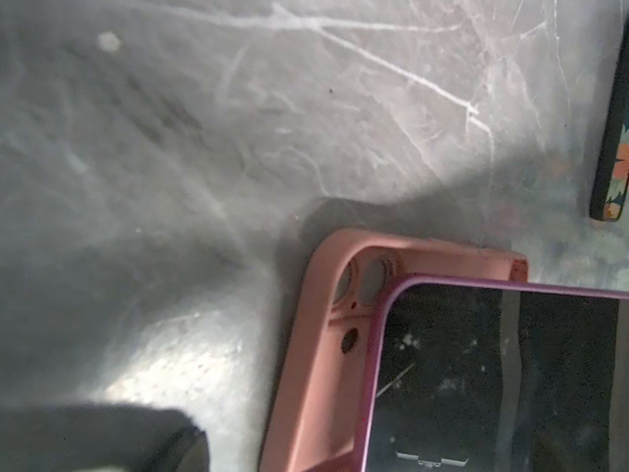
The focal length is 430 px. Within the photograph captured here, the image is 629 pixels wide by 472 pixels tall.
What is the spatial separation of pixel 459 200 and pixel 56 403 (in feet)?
0.45

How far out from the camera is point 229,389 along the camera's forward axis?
0.11m

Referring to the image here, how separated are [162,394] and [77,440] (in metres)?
0.01

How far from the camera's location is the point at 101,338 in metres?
0.09

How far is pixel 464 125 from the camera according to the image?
15.5cm

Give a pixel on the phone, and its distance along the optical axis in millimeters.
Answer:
[481,389], 129 millimeters

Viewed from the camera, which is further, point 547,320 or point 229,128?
point 547,320

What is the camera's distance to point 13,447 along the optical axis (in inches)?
3.13

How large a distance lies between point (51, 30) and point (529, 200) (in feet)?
0.70

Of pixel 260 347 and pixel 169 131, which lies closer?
pixel 169 131

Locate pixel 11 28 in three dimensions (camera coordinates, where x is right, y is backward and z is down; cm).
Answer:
(-4.3, -6.6, -2.8)

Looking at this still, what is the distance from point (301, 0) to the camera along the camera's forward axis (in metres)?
0.10

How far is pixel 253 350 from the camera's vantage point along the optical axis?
10.9 cm

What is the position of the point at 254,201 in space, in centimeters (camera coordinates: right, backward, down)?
(-1.3, -10.0, -0.8)

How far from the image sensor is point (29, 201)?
73mm

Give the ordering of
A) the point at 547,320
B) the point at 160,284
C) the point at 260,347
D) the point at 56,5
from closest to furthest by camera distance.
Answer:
the point at 56,5 < the point at 160,284 < the point at 260,347 < the point at 547,320

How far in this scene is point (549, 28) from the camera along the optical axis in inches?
7.52

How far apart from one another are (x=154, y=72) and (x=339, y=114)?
1.86 inches
